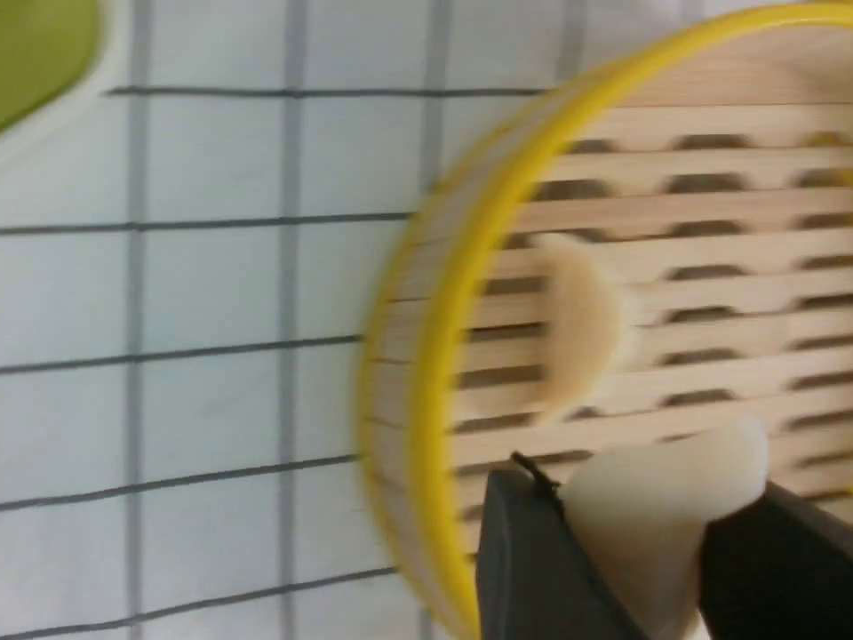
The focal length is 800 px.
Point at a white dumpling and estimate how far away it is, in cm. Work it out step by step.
Location: (593, 332)
Endpoints: (585, 242), (586, 403)
Apparent size = sqrt((586 - 585)^2 + (403 - 242)^2) = 161 px
Real size ≈ 4.7 cm
Distance from the camera = focal length * real size / apparent size = 800 * 4.7 / 161 = 23.4 cm
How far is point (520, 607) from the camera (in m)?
0.086
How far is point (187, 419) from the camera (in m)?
0.255
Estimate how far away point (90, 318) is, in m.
0.248
